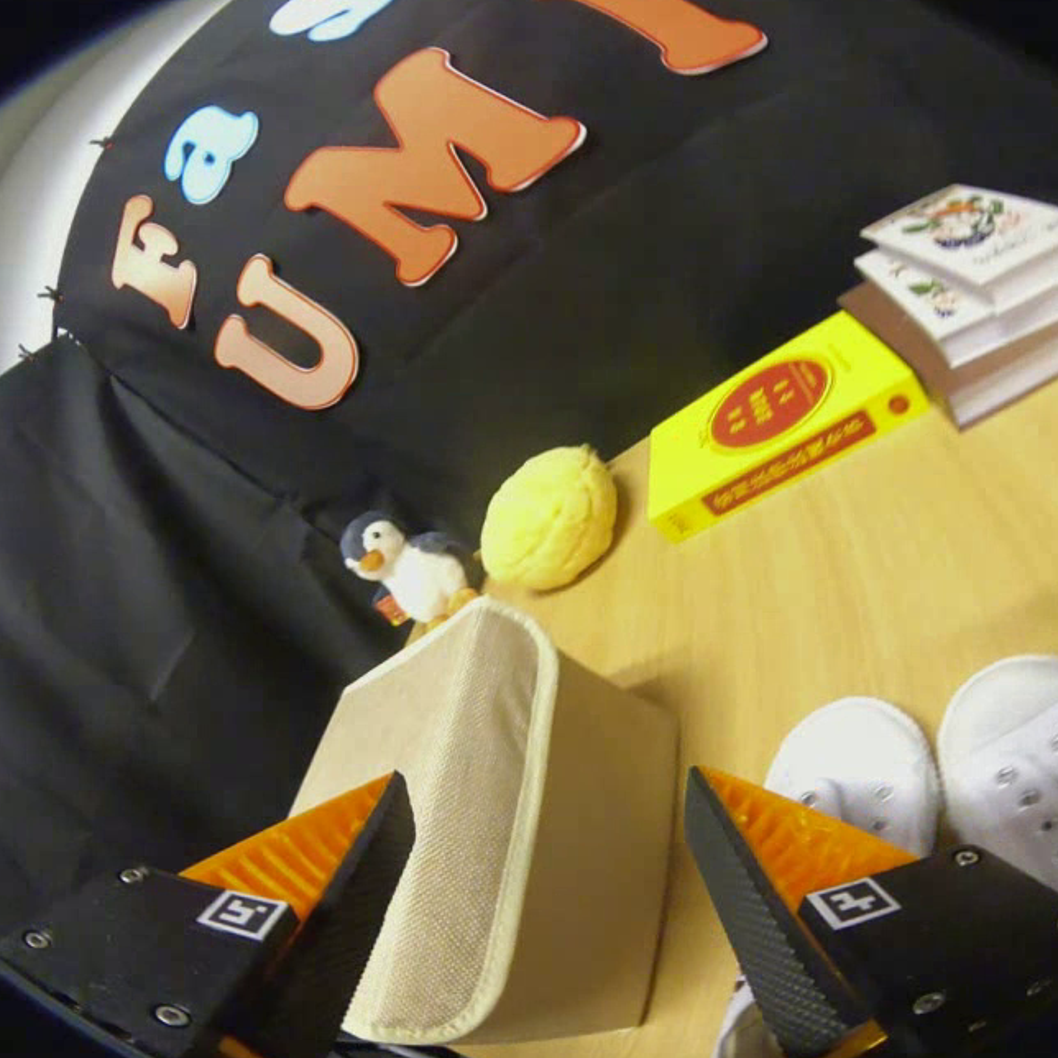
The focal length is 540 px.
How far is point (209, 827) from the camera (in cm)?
80.6
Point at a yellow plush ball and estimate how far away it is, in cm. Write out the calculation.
Pixel: (551, 505)
Edge pixels: (485, 518), (613, 518)
Apparent size = 613 - 485 = 128 px
Real size ≈ 13.7 cm
Distance from the camera = focal length · real size / apparent size = 540 · 13.7 / 128 = 57.8 cm
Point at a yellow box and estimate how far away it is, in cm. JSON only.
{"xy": [828, 390], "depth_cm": 39.8}
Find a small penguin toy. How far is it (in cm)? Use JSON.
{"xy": [413, 562], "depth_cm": 75.4}
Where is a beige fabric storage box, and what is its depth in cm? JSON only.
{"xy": [529, 751], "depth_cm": 23.4}
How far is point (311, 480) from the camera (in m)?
1.12
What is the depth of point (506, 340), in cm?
73.9
